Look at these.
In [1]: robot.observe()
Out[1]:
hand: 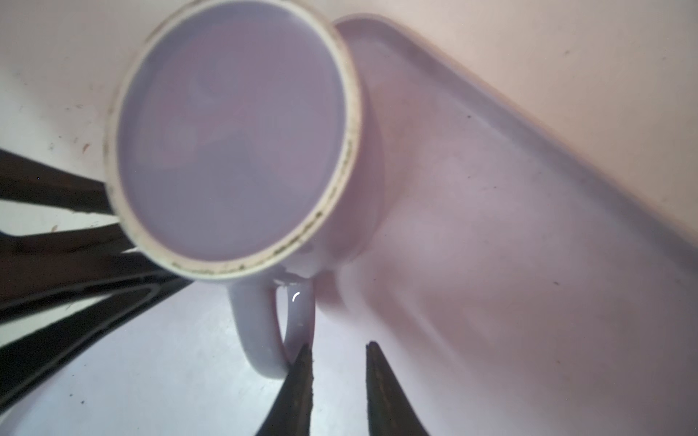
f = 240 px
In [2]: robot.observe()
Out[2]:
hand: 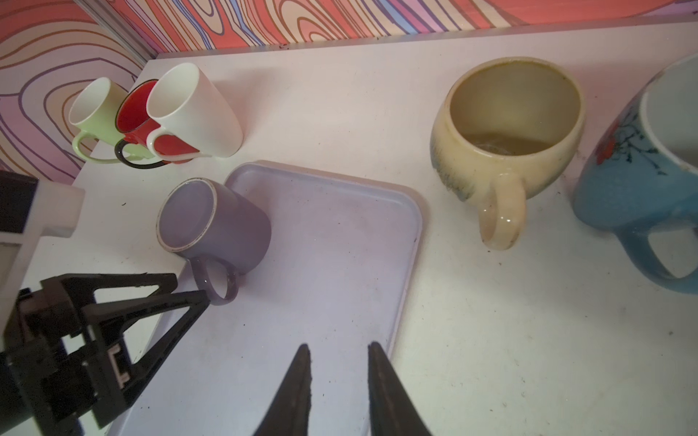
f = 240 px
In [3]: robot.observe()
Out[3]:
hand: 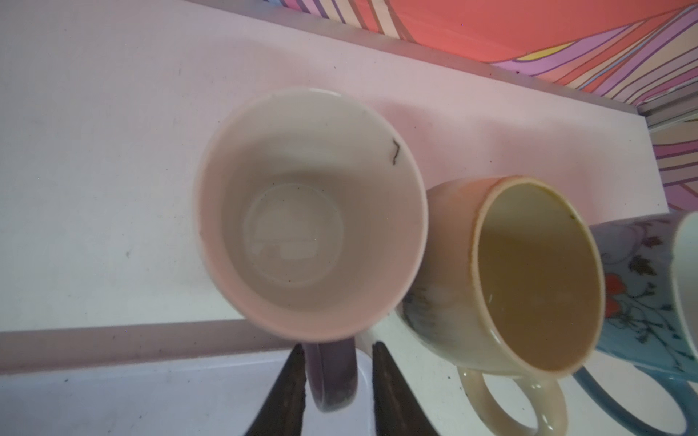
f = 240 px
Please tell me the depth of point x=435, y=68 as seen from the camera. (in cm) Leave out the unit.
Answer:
23.7
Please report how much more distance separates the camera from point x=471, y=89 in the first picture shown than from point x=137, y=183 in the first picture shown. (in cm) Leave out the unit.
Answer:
6.8
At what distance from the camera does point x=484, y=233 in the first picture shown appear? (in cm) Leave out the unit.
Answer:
12.7
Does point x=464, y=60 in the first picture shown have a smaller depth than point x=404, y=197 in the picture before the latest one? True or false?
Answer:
true
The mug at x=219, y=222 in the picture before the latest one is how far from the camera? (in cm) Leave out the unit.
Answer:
23.3
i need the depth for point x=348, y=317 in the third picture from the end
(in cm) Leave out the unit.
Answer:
13.6
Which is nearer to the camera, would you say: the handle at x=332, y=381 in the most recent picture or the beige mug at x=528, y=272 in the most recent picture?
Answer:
handle
